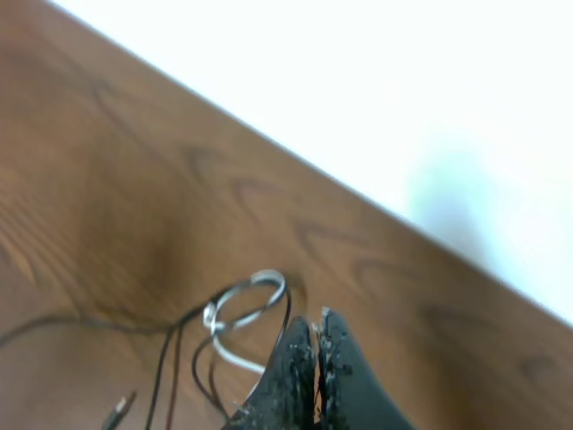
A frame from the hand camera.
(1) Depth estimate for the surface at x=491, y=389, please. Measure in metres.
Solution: 0.449
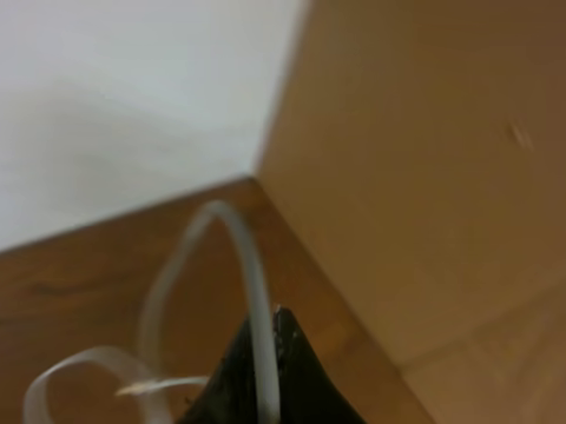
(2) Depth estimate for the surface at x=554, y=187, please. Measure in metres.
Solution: 0.329
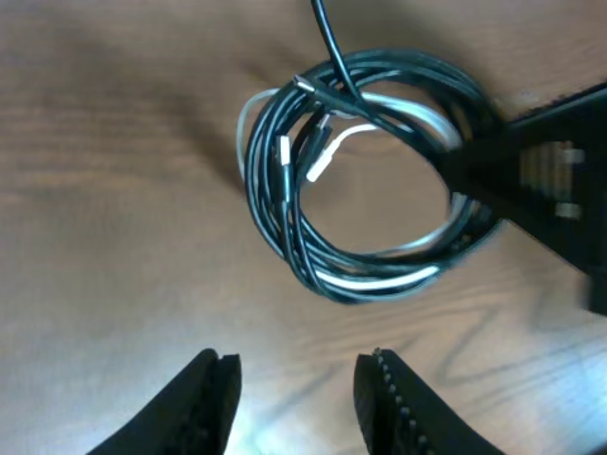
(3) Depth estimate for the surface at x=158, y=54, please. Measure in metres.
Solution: 0.341
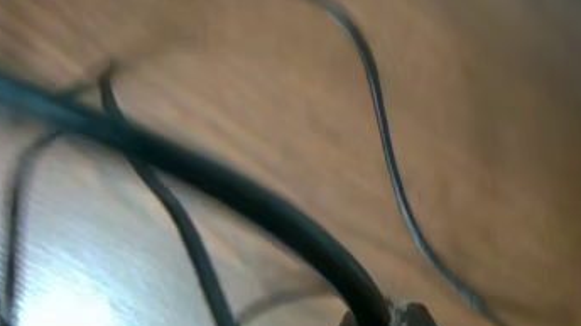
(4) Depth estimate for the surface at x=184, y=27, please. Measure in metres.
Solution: 0.324
